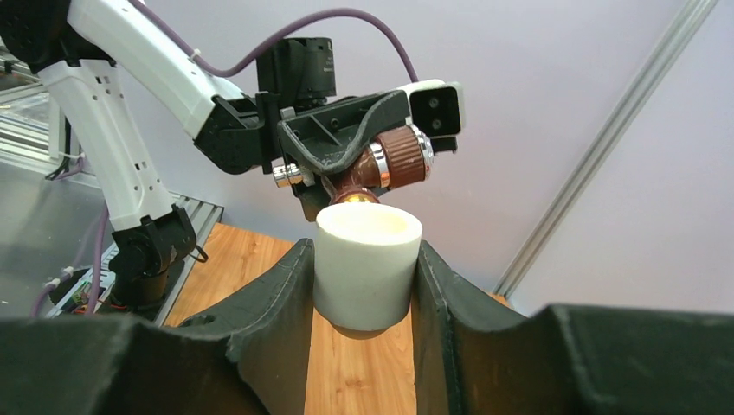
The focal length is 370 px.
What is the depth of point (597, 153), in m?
0.80
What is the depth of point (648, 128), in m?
0.72
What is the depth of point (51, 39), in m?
0.38
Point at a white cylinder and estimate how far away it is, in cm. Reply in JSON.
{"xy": [370, 309], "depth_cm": 11.0}
